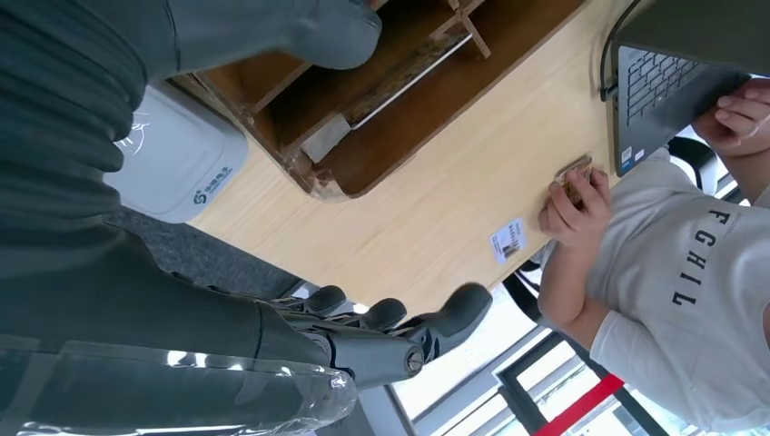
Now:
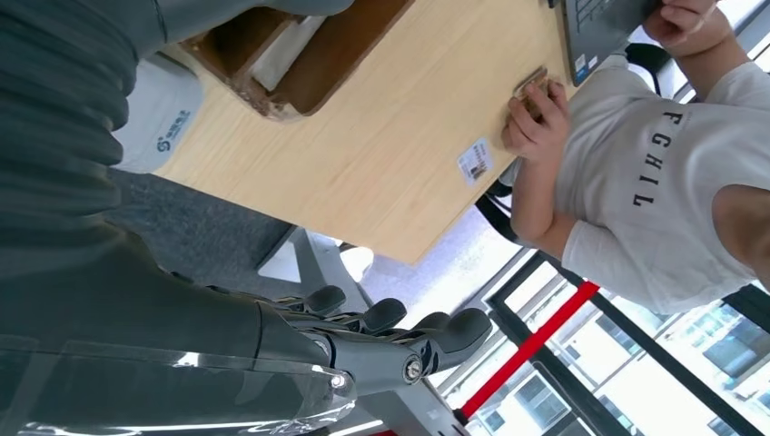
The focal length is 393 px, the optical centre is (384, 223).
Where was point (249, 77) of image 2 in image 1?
[299, 151]
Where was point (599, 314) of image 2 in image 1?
[617, 405]
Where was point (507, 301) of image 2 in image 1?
[519, 377]
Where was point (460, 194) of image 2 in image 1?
[489, 271]
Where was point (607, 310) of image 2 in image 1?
[629, 404]
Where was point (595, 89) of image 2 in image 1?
[635, 179]
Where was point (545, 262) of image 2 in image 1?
[563, 342]
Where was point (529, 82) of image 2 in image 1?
[572, 168]
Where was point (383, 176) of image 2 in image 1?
[413, 246]
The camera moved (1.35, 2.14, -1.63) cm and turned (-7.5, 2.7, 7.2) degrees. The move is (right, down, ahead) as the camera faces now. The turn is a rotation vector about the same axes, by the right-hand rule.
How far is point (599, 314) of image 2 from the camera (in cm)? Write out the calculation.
Same point in image 1: (617, 405)
Lens distortion: small
Without the rotation = (617, 405) rotated by (7.5, -2.7, -7.2) degrees = (599, 315)
Disparity in y = 315 - 314 = 1 px, too small to triangulate
Depth by eye ≈ 360.1 cm
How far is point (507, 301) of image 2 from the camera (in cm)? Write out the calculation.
Same point in image 1: (519, 377)
Lens distortion: small
Without the rotation = (519, 377) rotated by (7.5, -2.7, -7.2) degrees = (508, 303)
Disparity in y = 303 - 301 = 2 px, too small to triangulate
Depth by eye ≈ 372.4 cm
